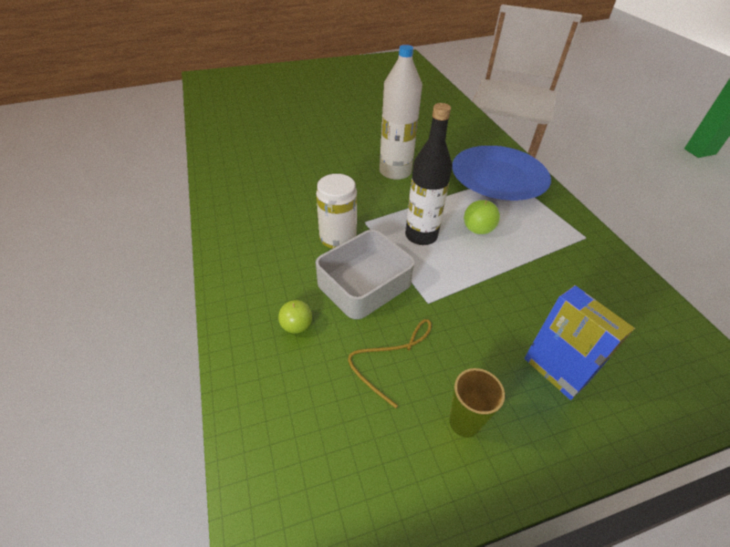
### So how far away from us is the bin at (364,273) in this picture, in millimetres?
869

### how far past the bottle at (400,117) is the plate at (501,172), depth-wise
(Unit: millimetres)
148

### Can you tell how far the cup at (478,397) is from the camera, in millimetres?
642

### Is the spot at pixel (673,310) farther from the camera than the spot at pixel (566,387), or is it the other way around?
spot at pixel (673,310)

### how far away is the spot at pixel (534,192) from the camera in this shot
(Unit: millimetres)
1056

